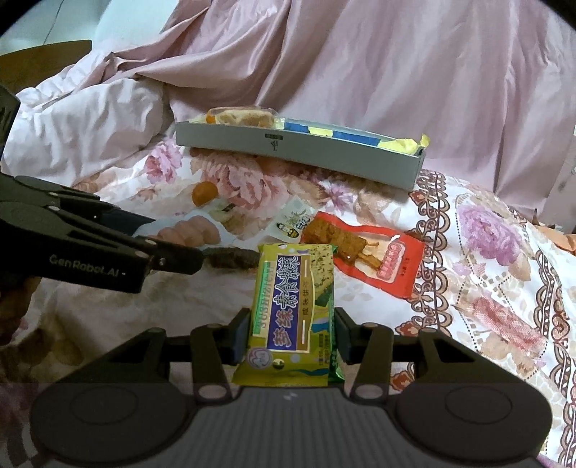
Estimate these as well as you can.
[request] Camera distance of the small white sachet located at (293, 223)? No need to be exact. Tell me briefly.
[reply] 29cm, roughly.
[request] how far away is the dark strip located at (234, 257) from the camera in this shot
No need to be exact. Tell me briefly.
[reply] It's roughly 24cm from the lens.
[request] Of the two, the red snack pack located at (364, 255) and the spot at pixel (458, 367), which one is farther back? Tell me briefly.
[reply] The red snack pack located at (364, 255) is the farther one.
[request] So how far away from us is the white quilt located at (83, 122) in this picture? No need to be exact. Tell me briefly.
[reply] 31cm or so.
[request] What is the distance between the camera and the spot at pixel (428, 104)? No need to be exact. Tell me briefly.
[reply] Its depth is about 47cm.
